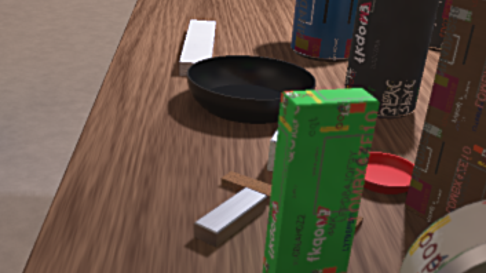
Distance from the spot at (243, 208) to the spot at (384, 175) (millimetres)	123
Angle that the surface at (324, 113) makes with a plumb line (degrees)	0
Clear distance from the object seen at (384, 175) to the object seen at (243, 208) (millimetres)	72
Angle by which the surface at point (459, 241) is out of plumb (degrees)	47
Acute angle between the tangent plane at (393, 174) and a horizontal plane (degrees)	1
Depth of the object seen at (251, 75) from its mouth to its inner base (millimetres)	25
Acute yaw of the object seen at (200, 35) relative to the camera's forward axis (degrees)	2
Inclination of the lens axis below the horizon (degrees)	25
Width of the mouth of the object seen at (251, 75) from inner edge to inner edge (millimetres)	109
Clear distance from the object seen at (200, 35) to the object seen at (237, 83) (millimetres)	18
